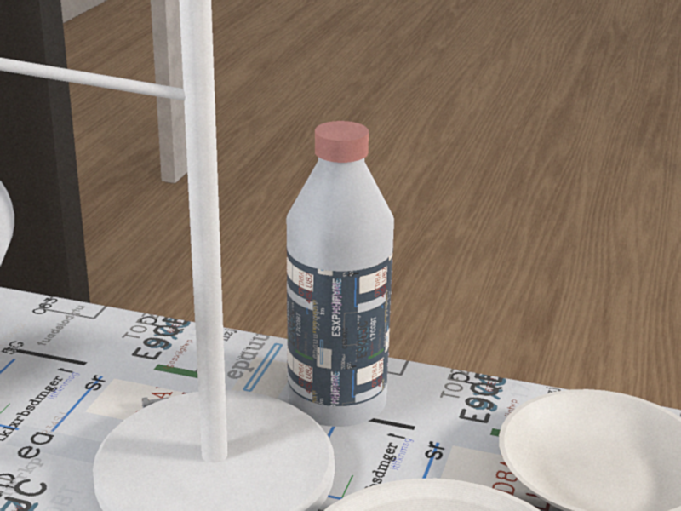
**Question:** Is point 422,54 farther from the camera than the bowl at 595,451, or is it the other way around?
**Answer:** point 422,54

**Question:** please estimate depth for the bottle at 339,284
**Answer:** 65 cm from the camera.

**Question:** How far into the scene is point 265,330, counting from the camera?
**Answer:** 196 cm, roughly.

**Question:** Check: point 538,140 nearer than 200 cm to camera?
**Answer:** No

